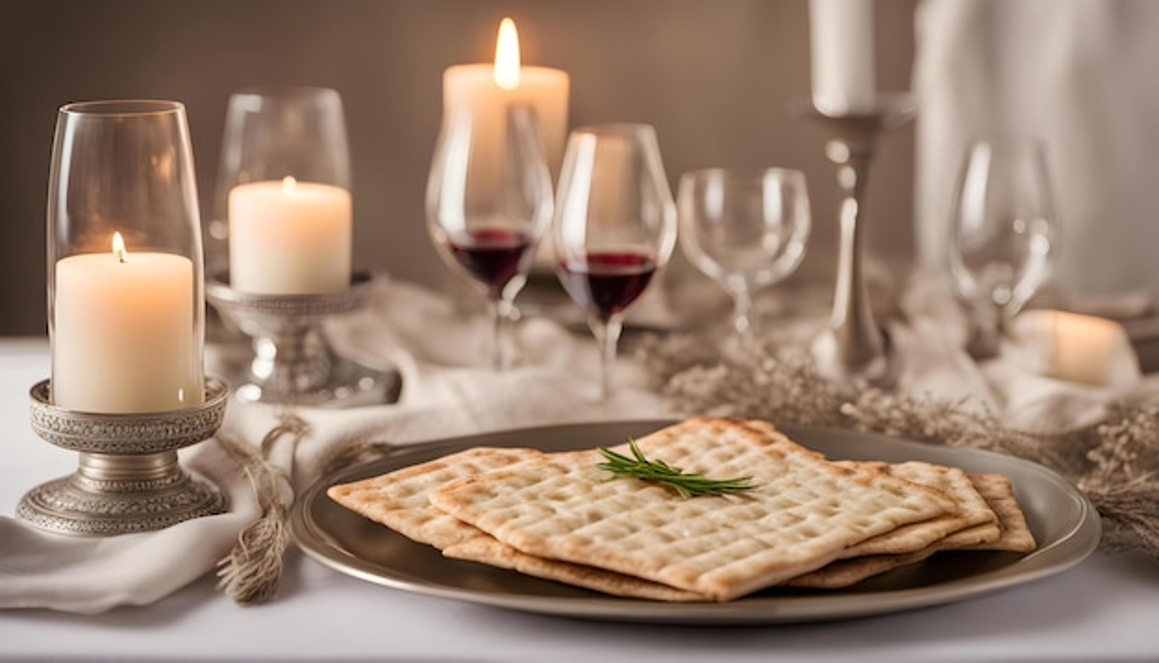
The physical length of the gray ceramic plate comes to roughly 0.35 metres.
In this photo, of the ornate metal candle holder at (852, 295) and the glass hurricane lantern at (124, 323), the one closer to the camera is the glass hurricane lantern.
Measured in 3D, the distance from the square cracker at (693, 528) to the gray ceramic plate at (863, 599) is 0.08 metres.
